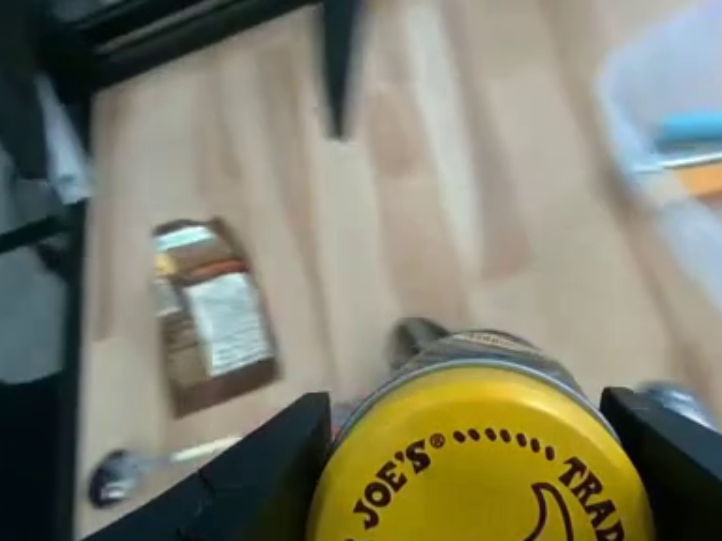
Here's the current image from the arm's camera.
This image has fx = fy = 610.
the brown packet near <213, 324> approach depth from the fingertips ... 26.9 centimeters
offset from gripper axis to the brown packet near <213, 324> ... 14.3 centimeters to the left, 8.3 centimeters down
